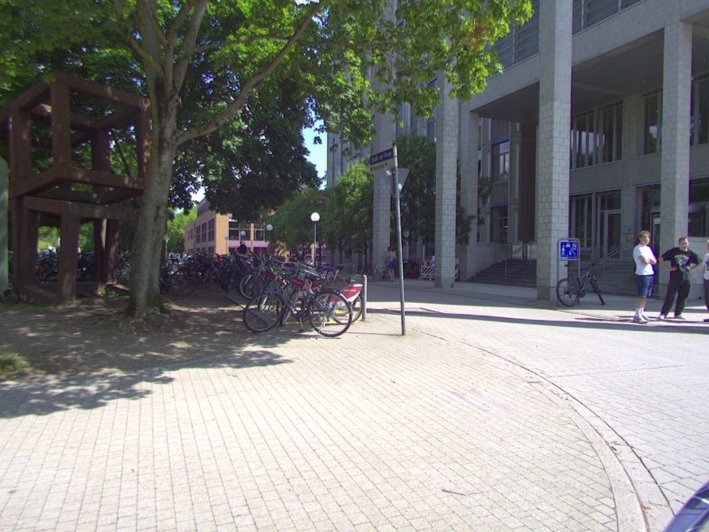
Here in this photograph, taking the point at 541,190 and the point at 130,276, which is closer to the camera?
the point at 130,276

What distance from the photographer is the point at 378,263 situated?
24014 mm

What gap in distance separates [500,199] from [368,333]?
27.5 m

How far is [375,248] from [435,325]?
1568 cm

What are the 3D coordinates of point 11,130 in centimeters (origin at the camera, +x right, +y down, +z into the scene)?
(-807, -306, 1068)

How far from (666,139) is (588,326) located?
10.6 m

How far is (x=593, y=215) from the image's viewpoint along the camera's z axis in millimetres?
26442

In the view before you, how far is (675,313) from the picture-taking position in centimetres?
1171

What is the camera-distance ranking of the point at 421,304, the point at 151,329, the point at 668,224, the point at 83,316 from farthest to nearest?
the point at 668,224
the point at 421,304
the point at 83,316
the point at 151,329

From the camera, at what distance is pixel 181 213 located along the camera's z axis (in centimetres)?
1828

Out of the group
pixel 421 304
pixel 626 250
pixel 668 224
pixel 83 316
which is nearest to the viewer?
pixel 83 316

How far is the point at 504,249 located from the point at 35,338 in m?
24.6

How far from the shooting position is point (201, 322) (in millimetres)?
7898

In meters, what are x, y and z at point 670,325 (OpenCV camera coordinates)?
(6.35, 1.16, 10.09)

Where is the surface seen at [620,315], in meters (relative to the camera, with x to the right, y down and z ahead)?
(6.03, 1.08, 11.30)

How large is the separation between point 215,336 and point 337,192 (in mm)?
26825

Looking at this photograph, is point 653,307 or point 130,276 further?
point 653,307

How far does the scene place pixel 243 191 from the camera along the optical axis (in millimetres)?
18513

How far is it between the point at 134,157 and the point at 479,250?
18222 mm

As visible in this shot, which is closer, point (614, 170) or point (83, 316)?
point (83, 316)

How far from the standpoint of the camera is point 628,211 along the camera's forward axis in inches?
938

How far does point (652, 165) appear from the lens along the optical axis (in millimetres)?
22862

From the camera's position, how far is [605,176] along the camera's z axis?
24.9m
